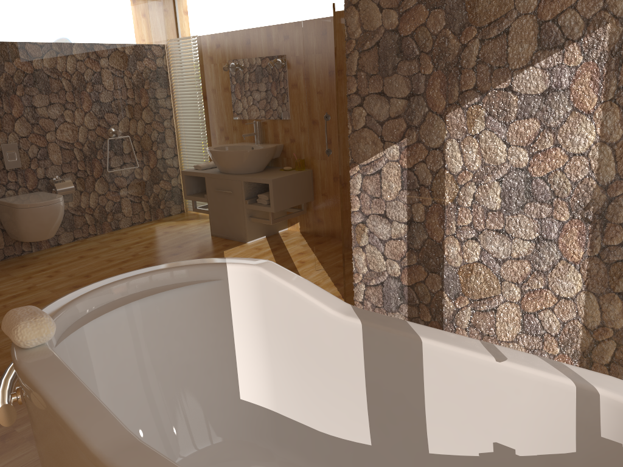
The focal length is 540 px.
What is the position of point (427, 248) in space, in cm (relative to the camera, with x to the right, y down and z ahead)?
(55, 7, 258)

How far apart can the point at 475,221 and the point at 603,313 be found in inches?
24.5

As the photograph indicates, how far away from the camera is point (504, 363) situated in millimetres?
1336

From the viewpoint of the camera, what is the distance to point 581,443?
124 centimetres

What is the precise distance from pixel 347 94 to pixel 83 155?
3.10 meters

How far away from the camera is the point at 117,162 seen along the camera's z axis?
5.09m

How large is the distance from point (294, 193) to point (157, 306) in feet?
8.71

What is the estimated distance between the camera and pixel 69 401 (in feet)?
3.87

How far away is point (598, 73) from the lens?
195 centimetres

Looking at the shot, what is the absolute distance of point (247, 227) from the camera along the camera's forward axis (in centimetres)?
451

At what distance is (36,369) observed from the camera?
1.25 m

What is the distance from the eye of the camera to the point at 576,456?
1256 mm

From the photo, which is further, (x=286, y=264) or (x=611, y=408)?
(x=286, y=264)

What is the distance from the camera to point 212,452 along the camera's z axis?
187 cm

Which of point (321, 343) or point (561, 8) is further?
point (561, 8)

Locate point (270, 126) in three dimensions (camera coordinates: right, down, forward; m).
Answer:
(-0.36, -0.94, 4.74)

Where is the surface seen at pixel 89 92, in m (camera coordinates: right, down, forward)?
(-1.98, -1.25, 4.80)

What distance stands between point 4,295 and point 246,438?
258 cm

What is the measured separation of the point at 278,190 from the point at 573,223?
2.51 metres

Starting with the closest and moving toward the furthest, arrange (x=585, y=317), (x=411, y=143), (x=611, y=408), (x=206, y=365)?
(x=611, y=408) < (x=206, y=365) < (x=585, y=317) < (x=411, y=143)

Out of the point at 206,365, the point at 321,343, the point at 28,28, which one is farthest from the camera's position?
the point at 28,28

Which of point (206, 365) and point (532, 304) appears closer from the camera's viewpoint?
point (206, 365)

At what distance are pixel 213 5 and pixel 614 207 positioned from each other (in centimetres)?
416
